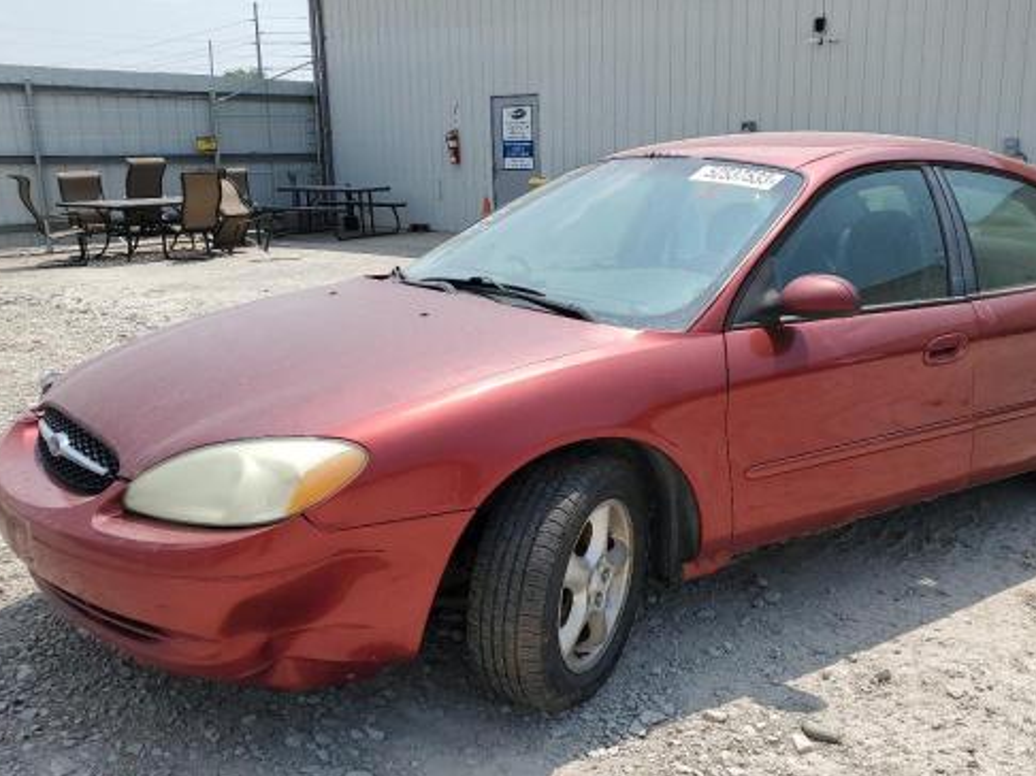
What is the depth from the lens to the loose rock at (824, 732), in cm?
272.7
